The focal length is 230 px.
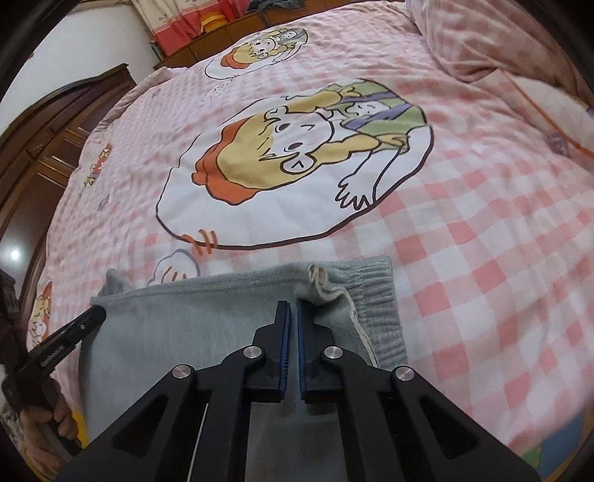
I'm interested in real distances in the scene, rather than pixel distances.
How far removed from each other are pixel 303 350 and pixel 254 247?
3.79 inches

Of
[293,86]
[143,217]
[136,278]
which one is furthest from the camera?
[293,86]

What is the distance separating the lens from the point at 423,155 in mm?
153

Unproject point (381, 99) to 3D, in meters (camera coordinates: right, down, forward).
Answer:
(0.099, -0.177, 0.214)

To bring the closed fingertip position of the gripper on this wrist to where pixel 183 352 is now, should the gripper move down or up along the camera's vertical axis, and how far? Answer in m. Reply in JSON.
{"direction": "down", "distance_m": 0.027}

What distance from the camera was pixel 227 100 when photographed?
381mm

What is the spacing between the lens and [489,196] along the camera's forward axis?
11.3 centimetres

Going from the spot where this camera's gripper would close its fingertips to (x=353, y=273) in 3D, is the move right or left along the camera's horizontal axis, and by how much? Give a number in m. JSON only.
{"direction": "right", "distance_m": 0.024}

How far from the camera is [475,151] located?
0.468 ft

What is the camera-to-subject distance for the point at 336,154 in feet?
0.615

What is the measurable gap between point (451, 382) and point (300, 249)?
0.118m

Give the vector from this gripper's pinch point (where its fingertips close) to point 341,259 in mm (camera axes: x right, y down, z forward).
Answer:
(25, -30, 4)

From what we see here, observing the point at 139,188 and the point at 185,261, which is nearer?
the point at 185,261

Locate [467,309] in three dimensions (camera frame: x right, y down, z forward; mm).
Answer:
(84, 30, 88)

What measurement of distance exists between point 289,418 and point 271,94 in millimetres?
401

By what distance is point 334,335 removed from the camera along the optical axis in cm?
9.4

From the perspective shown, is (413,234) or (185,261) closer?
(413,234)

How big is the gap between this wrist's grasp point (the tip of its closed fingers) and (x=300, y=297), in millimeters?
26

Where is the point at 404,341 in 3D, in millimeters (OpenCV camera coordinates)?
(51, 44, 94)

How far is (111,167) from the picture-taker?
1.576 ft

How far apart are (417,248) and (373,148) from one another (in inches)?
4.11

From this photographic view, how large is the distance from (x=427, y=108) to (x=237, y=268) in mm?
255

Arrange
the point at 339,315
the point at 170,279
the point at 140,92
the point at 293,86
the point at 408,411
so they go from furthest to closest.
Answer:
the point at 140,92, the point at 293,86, the point at 170,279, the point at 339,315, the point at 408,411

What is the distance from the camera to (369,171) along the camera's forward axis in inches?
6.39

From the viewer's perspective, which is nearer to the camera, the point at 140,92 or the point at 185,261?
the point at 185,261

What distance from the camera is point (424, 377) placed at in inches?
3.20

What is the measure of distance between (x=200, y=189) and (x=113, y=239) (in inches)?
7.19
